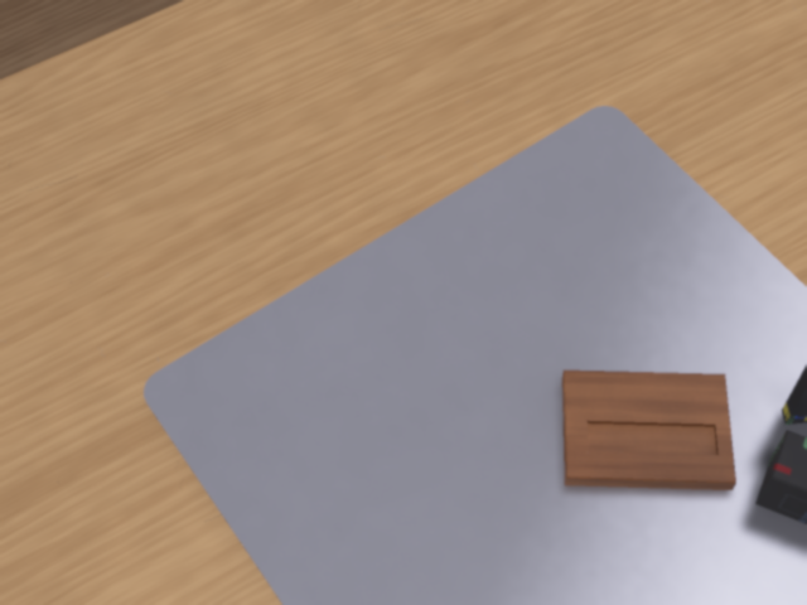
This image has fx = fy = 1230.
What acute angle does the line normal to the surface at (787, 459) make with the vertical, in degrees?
Approx. 1°
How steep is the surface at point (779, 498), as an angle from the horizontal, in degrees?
Approx. 90°
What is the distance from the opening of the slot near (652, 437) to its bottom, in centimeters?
Approx. 0.3 cm
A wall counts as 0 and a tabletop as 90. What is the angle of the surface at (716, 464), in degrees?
Approx. 90°
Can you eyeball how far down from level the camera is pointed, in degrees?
Approx. 59°
